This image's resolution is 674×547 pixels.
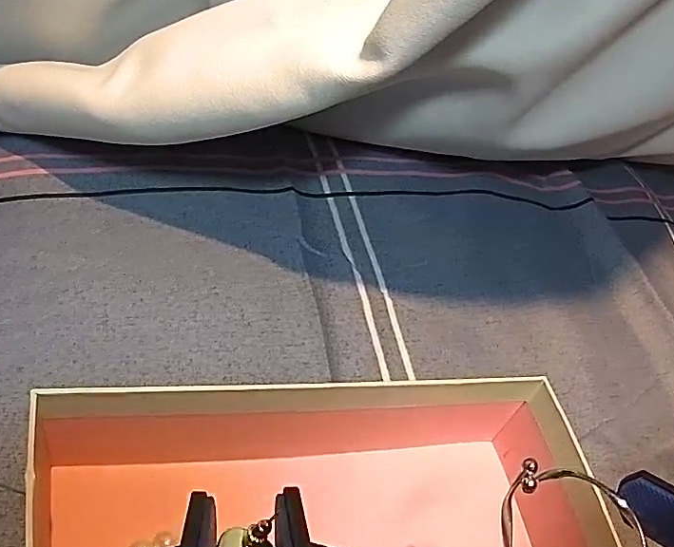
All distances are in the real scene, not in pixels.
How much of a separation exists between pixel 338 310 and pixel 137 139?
0.429ft

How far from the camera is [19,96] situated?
0.913ft

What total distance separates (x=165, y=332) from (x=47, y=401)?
90 mm

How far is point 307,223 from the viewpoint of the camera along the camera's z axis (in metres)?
0.33

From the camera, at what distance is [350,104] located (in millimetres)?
340

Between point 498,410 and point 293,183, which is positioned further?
point 293,183

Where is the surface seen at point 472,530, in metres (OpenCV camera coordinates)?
(0.061, 0.106, 0.225)

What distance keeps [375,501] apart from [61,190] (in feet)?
0.77

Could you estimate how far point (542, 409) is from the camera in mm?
232

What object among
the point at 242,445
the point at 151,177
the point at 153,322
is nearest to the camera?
the point at 242,445

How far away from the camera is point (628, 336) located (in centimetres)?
33.2

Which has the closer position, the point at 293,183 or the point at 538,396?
the point at 538,396

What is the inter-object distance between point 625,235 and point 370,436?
302 millimetres

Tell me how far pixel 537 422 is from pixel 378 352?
0.278 ft

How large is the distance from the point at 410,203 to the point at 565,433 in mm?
184

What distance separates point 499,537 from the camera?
22.6cm

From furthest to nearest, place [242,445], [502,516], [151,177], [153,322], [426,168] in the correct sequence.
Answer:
[426,168] → [151,177] → [153,322] → [502,516] → [242,445]

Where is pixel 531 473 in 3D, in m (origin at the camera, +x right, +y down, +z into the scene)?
(0.087, 0.083, 0.233)

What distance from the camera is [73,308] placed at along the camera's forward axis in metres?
0.25

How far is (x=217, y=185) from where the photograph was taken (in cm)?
32.8

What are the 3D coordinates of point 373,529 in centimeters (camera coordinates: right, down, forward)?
(1.6, 9.9, 21.3)

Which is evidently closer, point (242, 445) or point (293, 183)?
point (242, 445)

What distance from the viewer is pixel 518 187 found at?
1.334 ft
